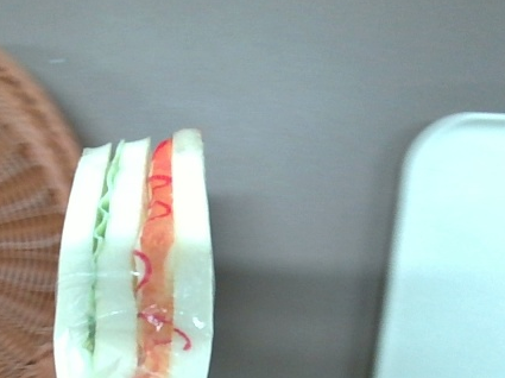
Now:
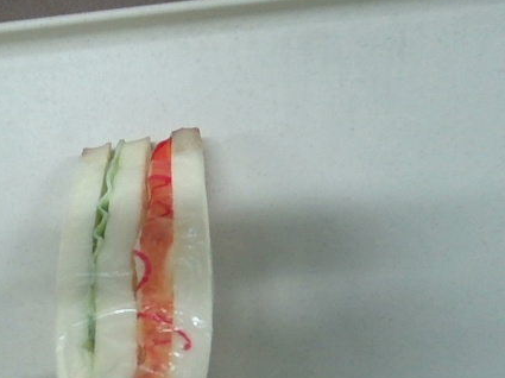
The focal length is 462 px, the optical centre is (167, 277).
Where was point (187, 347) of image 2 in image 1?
moved
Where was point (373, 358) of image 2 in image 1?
out of view
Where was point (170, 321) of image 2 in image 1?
moved
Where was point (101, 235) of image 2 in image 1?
moved
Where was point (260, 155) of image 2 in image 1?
out of view
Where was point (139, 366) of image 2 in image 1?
moved
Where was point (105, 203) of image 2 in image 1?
moved
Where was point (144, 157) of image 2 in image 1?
moved
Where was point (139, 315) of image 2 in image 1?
moved
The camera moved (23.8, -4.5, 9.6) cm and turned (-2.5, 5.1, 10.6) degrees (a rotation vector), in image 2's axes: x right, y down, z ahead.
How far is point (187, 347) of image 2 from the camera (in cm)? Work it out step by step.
Same point in image 1: it moved, so can't triangulate
Estimated depth ~ 12.8 cm
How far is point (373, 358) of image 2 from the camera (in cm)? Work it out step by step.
Same point in image 1: out of view, so can't triangulate
Estimated depth ~ 21.5 cm
